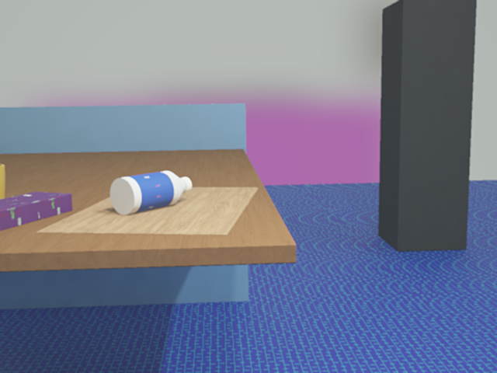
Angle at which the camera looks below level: 9 deg
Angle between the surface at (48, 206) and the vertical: 0 deg
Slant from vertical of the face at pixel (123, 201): 0 deg
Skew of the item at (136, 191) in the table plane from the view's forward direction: 38 deg
